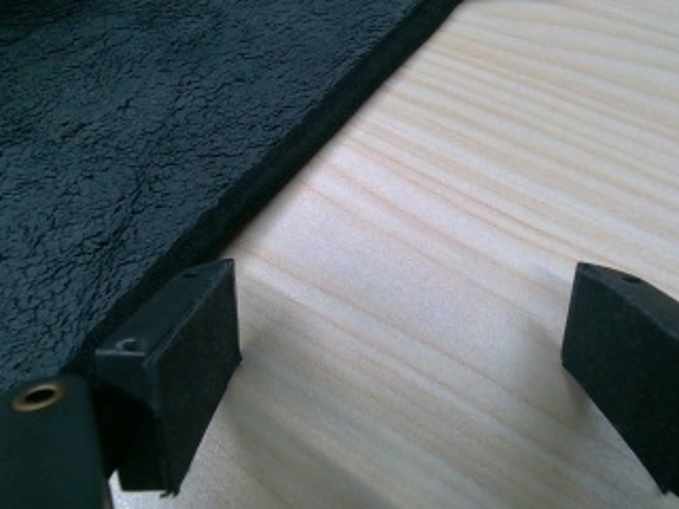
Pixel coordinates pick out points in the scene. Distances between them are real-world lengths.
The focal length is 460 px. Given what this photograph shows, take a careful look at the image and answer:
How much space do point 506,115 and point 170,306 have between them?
0.377 feet

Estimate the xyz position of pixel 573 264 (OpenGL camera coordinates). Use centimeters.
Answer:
(5.9, -0.2, -11.3)

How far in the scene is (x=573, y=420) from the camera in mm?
95

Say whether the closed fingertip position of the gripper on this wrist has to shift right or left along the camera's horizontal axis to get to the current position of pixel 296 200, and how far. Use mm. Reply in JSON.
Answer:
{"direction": "left", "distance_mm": 24}

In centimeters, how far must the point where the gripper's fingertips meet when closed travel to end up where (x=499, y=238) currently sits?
3.2

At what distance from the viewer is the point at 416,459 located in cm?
9.2

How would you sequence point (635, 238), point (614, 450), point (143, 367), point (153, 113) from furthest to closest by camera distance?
point (153, 113), point (635, 238), point (614, 450), point (143, 367)

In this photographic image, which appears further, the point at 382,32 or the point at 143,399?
the point at 382,32

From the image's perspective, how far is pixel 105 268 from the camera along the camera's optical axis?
11.2 cm

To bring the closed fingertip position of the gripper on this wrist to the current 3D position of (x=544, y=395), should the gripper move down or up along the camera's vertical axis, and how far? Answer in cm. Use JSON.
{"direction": "down", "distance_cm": 2.2}

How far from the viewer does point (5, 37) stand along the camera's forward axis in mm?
158

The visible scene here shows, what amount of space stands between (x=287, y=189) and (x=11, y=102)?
0.09m

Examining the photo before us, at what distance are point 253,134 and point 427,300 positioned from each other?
6.8cm

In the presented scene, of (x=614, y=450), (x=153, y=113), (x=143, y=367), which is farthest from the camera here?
(x=153, y=113)

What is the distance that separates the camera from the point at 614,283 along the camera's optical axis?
7.8cm

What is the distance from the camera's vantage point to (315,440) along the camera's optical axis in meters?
0.09

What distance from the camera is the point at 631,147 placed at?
0.13 m

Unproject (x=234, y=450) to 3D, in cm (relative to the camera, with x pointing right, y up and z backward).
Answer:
(-2.1, -4.0, -9.4)

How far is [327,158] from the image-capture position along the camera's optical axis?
0.13 metres

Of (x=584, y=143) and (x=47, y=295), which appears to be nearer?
(x=47, y=295)

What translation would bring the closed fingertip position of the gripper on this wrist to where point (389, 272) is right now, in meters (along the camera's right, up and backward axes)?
(0.000, 0.004, -0.001)

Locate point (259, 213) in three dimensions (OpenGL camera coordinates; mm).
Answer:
(-21, 11, -123)

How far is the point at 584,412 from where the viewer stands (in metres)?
0.10

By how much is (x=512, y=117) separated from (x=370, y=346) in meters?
0.09

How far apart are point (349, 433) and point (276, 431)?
0.59 inches

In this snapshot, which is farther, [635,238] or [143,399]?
[635,238]
